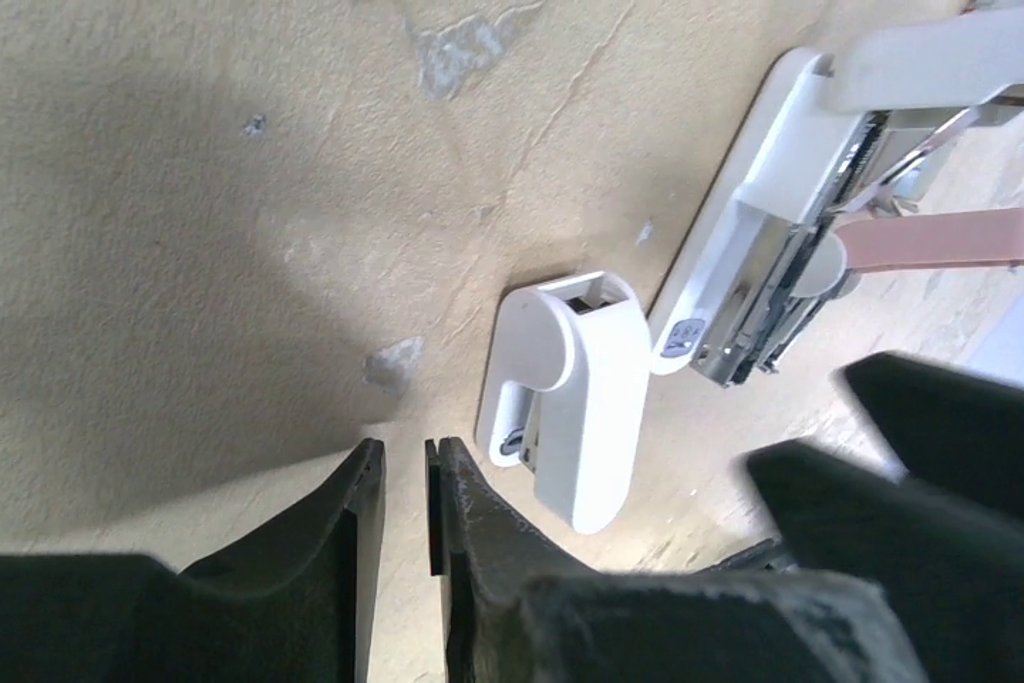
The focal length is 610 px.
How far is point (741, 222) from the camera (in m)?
0.184
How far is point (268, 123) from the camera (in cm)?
9.9
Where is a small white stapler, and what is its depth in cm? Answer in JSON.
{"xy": [569, 356], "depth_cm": 14.0}
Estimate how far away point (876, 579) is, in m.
0.092
